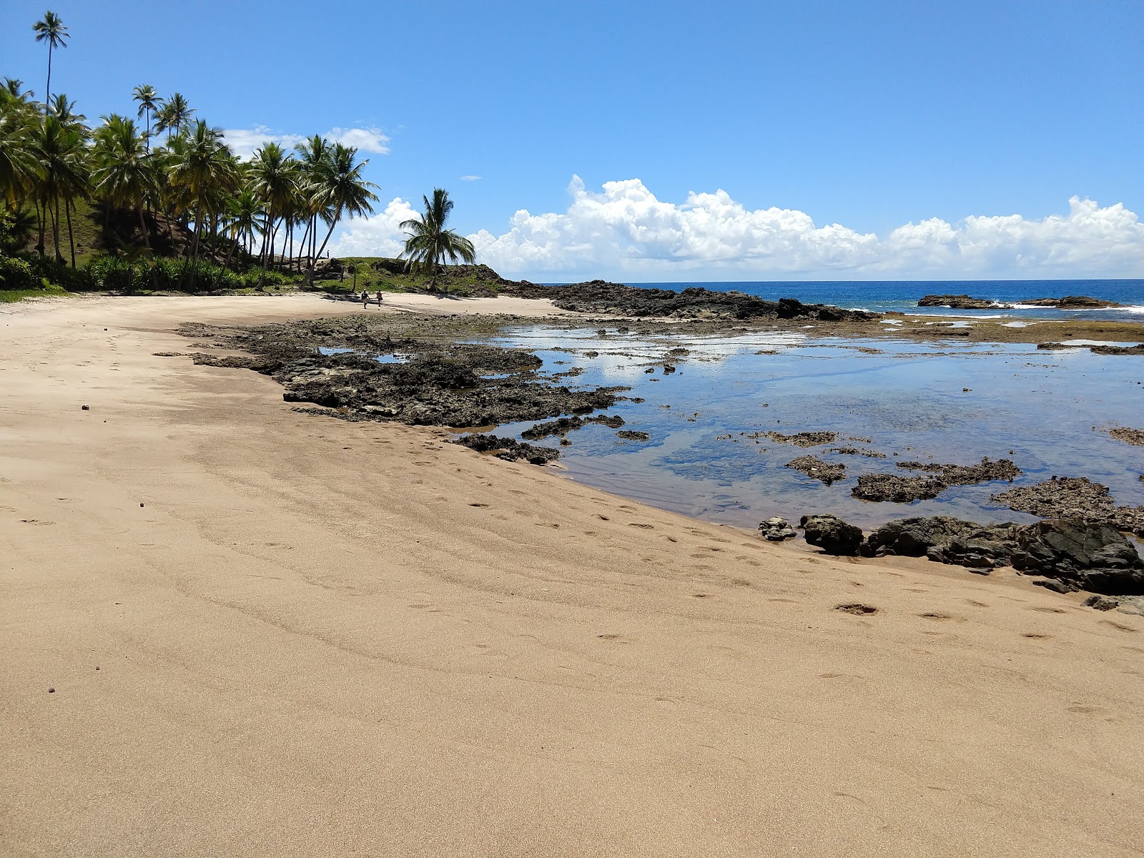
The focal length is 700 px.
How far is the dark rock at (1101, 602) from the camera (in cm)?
598.8
